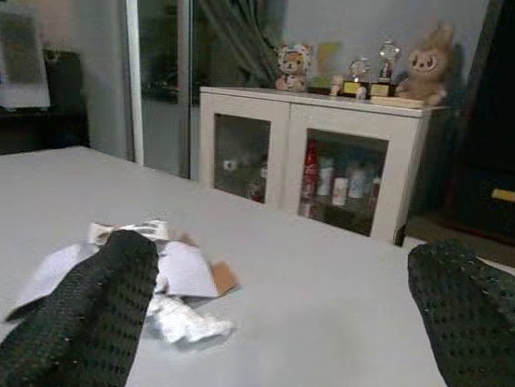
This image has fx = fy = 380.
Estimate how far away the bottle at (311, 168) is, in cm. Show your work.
True span ≈ 16.9 cm
Opposite edges: (308, 198), (314, 144)
Span in the image = √((314 − 308)² + (198 − 144)²) = 54 px
Depth = focal length × true span ÷ span in the image = 380 × 16.9 ÷ 54 = 118.9 cm
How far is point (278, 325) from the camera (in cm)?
39.1
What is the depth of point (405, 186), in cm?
99.1
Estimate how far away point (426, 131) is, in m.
0.993
